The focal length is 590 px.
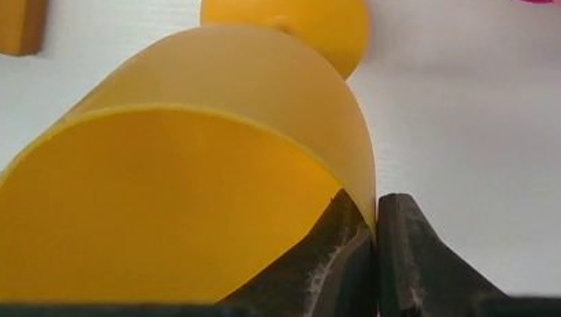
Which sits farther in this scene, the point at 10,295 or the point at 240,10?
the point at 240,10

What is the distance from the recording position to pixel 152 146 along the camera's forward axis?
0.155 meters

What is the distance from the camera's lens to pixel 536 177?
31.6 cm

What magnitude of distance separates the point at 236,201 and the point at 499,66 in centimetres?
20.0

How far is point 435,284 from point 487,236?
0.882 feet

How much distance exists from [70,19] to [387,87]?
6.96 inches

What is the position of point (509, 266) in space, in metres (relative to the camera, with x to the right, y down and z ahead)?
(0.134, 0.064, 0.333)

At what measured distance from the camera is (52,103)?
1.173ft

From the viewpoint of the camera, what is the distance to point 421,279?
8.3cm

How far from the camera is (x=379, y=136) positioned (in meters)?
0.327

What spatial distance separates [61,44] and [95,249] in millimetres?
230

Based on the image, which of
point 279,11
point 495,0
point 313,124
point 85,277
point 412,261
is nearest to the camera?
point 412,261

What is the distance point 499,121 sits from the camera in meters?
0.312

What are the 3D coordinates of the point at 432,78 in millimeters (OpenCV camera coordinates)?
(83, -43, 313)

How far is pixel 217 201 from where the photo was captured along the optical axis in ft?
0.537

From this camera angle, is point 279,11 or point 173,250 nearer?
point 173,250

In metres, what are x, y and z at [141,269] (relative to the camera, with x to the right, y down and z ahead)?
(-0.033, 0.027, 0.155)

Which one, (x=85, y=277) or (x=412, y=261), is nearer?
(x=412, y=261)

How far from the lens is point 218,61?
0.131m

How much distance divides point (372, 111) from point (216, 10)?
10.5cm

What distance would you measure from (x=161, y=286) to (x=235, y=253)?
0.020m

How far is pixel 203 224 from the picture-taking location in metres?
0.163

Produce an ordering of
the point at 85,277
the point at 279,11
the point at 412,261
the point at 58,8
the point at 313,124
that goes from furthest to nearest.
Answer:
the point at 58,8
the point at 279,11
the point at 85,277
the point at 313,124
the point at 412,261
